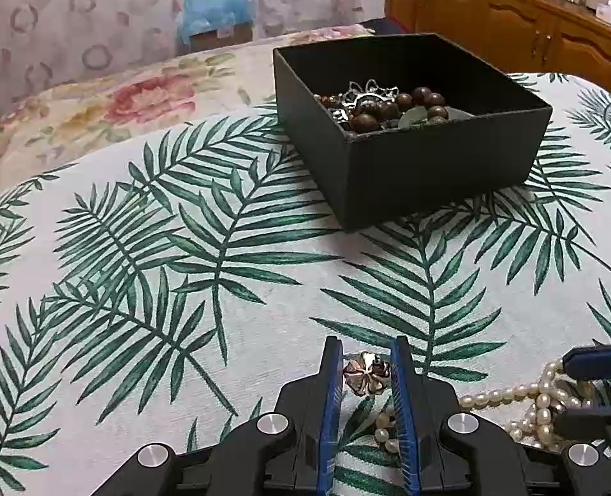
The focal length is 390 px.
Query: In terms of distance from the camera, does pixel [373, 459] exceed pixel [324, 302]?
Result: No.
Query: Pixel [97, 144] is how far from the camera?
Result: 33.1 inches, roughly.
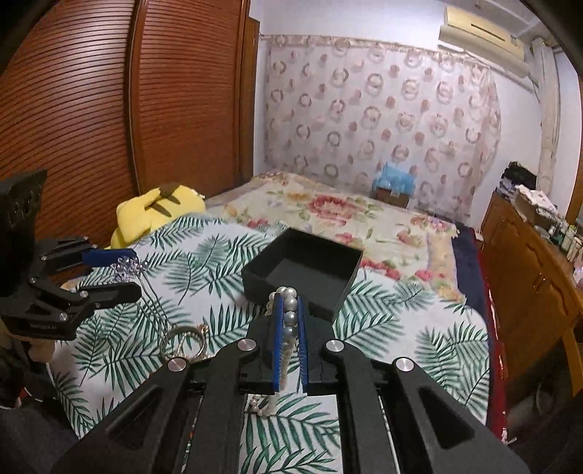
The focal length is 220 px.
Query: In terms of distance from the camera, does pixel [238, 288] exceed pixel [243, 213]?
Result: No.
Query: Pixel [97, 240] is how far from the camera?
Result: 27.3 inches, roughly.
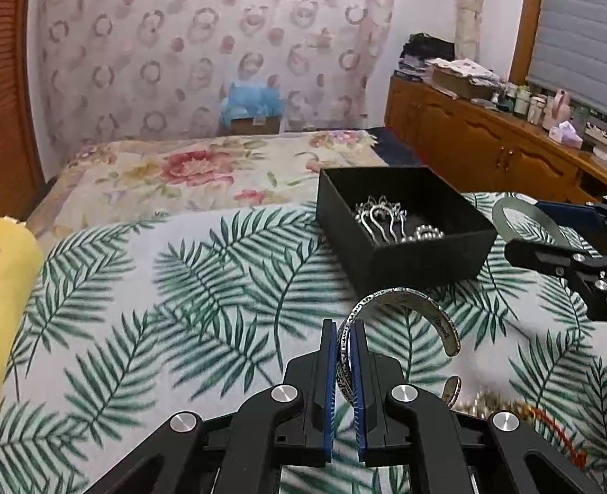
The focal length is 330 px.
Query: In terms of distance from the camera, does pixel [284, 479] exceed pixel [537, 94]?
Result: No.
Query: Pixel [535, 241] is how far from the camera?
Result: 6.0 inches, roughly.
